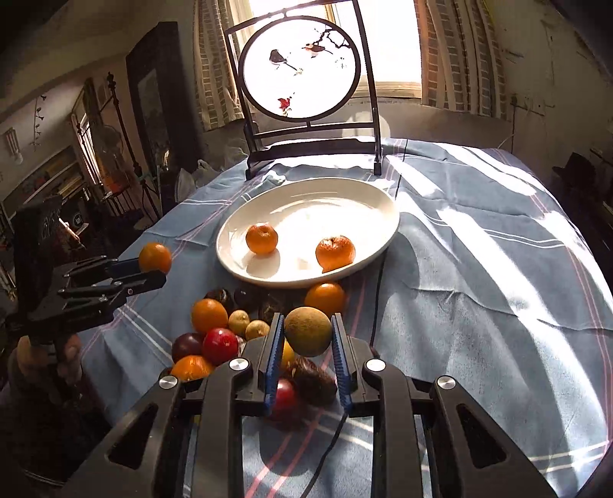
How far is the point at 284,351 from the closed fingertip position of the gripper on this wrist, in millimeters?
60

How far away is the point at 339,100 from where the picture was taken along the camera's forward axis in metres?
0.469

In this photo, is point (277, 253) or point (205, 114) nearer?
point (277, 253)

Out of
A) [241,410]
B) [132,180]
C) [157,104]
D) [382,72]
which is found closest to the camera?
[241,410]

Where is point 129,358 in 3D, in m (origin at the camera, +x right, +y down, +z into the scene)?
(-0.213, 0.116, 0.203)

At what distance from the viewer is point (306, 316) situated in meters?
0.112

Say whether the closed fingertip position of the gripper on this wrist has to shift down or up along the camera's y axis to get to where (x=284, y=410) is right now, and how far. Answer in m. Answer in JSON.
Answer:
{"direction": "down", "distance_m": 0.065}

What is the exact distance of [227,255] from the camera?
0.297m

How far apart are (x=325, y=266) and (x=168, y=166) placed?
1.824 m

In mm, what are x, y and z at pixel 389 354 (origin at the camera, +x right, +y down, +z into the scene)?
(67, 77, 176)

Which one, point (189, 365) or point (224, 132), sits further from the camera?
point (224, 132)

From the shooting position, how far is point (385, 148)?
1.963 ft

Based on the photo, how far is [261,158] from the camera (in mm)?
626

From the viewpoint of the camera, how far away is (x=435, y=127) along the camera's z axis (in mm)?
892

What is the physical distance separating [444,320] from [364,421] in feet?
0.397

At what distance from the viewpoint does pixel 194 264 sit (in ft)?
1.113

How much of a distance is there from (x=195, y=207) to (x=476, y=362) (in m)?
0.582

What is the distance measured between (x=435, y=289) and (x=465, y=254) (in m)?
0.087

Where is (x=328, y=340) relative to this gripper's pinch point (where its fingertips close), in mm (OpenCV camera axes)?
(9, 3, -18)

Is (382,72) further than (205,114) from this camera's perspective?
No

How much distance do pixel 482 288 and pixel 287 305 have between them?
0.215 meters

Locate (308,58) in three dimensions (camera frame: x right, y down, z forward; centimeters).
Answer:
(-0.1, -47.9, 40.7)

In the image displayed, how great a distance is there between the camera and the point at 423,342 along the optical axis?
0.593 feet

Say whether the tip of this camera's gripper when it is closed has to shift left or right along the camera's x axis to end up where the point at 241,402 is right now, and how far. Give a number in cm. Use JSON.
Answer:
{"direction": "left", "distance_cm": 2.2}

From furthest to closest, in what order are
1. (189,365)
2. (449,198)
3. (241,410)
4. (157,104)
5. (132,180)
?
(132,180) > (157,104) > (449,198) > (189,365) > (241,410)

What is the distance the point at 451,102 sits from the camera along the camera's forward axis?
0.682 m

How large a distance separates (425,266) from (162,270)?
10.81 inches
